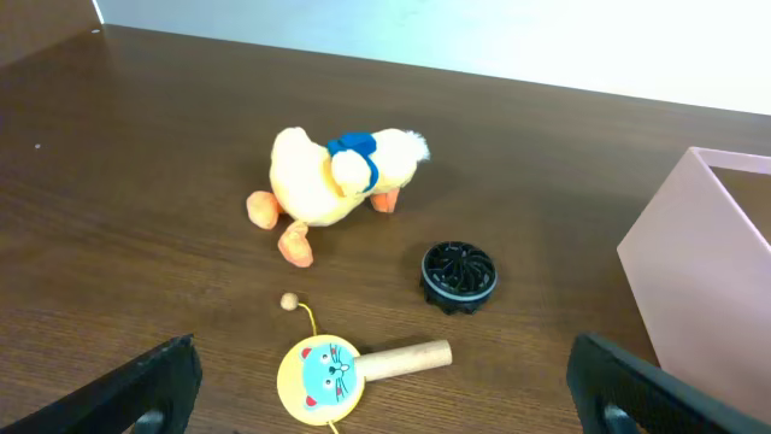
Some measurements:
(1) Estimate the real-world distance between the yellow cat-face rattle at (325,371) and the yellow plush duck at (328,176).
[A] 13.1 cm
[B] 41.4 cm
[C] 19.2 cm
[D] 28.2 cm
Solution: A
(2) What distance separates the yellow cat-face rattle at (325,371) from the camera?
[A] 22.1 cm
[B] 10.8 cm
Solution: A
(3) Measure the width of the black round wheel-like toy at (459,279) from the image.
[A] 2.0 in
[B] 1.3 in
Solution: A
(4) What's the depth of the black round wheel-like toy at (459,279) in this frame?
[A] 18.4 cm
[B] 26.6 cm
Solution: B
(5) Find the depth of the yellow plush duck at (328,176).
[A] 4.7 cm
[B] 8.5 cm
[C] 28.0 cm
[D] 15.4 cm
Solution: C
